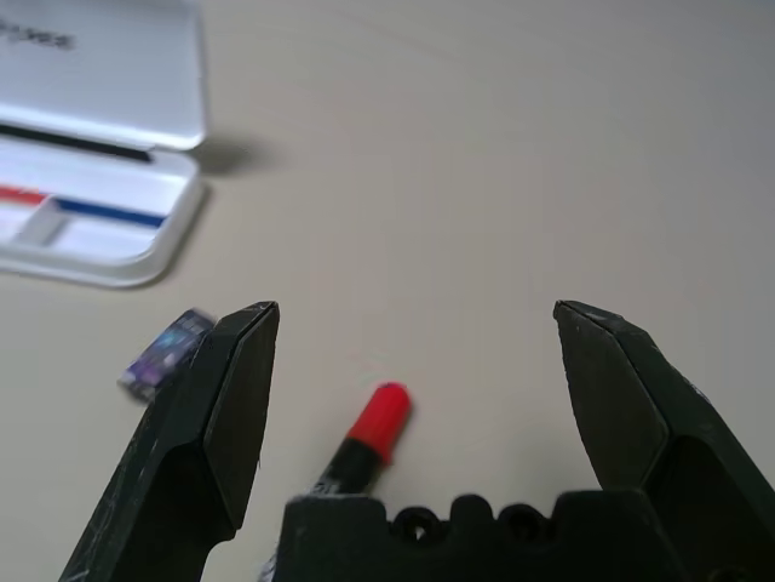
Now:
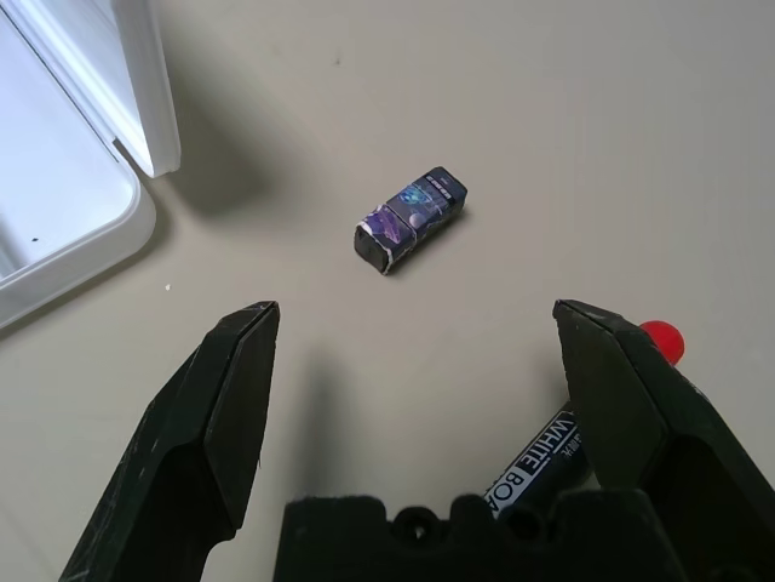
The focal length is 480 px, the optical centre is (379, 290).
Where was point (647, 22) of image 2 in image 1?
[356, 156]
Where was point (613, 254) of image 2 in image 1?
[351, 338]
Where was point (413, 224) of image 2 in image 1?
[170, 363]
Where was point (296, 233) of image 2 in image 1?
[70, 398]
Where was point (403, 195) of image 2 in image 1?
[159, 341]
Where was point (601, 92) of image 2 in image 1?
[327, 215]
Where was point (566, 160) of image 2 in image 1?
[304, 275]
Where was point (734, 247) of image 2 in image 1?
[444, 307]
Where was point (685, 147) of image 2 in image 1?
[397, 241]
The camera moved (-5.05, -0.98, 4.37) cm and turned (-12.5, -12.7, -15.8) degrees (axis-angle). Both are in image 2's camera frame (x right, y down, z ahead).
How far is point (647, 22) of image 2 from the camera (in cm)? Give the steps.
Match in image 1: (356, 156)
Lens distortion: small
Without the rotation = (356, 156) rotated by (12.5, 12.7, 15.8) degrees = (523, 44)
Parallax in x = 523 - 647 = -124 px
Pixels from centre = 523 - 379 = 144 px
Depth = (focal length × move right - pixels from centre × move ahead) / parallax = (480 × (-5.05) - 144 × 4.37) / (-124) = (-2424 - 629.28) / (-124) = -3053.28 / (-124) = 24.6 cm
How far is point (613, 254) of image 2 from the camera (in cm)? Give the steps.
Match in image 1: (351, 338)
Lens distortion: small
Without the rotation = (351, 338) rotated by (12.5, 12.7, 15.8) degrees = (460, 239)
Parallax in x = 460 - 613 = -153 px
Pixels from centre = 460 - 379 = 81 px
Depth = (focal length × move right - pixels from centre × move ahead) / parallax = (480 × (-5.05) - 81 × 4.37) / (-153) = (-2424 - 353.97) / (-153) = -2777.97 / (-153) = 18.2 cm
